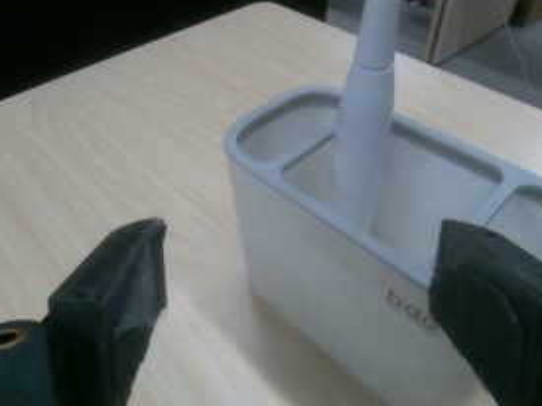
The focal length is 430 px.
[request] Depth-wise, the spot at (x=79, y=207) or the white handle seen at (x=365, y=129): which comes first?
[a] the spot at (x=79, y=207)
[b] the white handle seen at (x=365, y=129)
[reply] b
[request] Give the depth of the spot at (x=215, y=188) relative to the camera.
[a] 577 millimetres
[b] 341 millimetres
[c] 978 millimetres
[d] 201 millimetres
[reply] b
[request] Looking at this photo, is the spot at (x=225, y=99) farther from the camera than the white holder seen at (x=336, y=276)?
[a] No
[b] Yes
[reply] b
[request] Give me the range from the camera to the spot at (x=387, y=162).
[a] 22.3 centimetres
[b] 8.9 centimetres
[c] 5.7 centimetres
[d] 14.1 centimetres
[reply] a
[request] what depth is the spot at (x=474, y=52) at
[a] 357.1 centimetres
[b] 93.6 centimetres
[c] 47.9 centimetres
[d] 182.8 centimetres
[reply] d
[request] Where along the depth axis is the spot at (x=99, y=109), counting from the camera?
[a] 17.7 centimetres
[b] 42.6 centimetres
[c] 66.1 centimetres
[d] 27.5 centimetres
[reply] b
